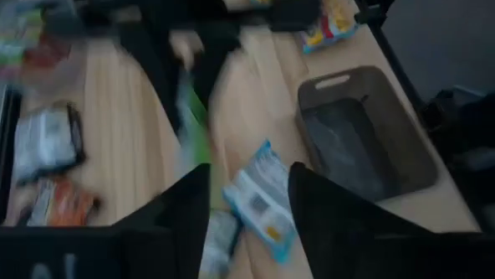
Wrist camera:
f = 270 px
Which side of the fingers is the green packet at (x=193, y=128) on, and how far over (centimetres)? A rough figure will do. 3 centimetres to the left, more or less.
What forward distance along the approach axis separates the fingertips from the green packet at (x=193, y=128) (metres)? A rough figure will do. About 0.07 metres along the axis.
